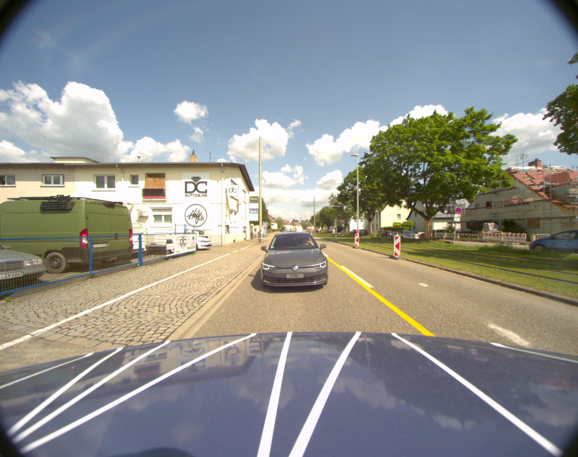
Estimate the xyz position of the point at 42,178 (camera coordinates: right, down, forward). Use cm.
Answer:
(-2194, -459, 1794)

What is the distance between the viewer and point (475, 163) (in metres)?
16.9

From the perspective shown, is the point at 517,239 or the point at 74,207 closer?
the point at 74,207

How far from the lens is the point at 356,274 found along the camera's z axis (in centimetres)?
721

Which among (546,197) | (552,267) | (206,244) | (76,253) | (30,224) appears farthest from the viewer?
(546,197)

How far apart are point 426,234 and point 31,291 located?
28.4m

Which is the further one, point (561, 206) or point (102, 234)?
point (561, 206)

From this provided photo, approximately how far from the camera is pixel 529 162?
2865 cm

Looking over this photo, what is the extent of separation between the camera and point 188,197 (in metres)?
17.8

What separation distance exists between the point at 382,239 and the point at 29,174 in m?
38.5

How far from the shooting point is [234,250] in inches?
618

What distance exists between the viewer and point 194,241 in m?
12.4

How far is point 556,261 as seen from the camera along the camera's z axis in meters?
9.98

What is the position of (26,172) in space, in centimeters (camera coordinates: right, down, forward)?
(-2333, -511, 1794)

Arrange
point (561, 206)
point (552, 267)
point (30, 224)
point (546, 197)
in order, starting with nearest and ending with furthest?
point (30, 224), point (552, 267), point (561, 206), point (546, 197)

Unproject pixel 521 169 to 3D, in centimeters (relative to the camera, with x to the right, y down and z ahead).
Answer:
(3157, -830, 2774)

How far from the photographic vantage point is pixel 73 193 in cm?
1792

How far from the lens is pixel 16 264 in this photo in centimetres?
436

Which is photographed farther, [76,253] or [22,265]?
[76,253]

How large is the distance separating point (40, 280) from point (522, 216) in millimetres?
41298

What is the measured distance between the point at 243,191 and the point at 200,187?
786 cm

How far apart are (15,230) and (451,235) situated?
42558mm

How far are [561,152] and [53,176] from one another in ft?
119
